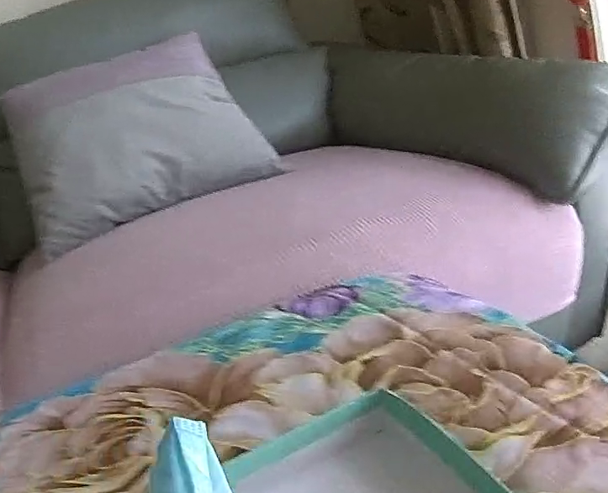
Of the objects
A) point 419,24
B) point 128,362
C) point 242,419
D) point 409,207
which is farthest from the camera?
point 419,24

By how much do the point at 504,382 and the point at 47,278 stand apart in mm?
587

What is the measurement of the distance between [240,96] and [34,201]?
0.49m

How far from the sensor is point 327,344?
15.28 inches

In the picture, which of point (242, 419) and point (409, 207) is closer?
point (242, 419)

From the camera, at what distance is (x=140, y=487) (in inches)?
10.82

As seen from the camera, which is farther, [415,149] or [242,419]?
[415,149]

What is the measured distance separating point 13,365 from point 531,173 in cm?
73.7

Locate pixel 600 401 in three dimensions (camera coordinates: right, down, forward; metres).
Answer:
(0.194, 0.081, 0.282)

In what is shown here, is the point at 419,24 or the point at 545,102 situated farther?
the point at 419,24

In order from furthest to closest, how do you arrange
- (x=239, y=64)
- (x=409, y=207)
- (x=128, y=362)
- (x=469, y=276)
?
(x=239, y=64) > (x=409, y=207) > (x=469, y=276) > (x=128, y=362)

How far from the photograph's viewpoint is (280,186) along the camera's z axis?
77.3cm

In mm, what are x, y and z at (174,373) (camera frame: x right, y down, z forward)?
(-101, 99, 387)

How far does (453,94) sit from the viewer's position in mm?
886

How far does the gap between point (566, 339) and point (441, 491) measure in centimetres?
67.7

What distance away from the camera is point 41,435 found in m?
0.33

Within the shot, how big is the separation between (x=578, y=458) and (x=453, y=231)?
0.40 meters

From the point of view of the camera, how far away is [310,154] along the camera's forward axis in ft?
3.25

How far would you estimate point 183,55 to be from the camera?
3.073ft

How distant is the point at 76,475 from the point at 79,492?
0.02 meters

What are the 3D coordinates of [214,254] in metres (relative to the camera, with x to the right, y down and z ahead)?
(-0.102, 0.009, 0.594)

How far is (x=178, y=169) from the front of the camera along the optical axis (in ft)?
2.58

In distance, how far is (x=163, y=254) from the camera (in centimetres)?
62.1
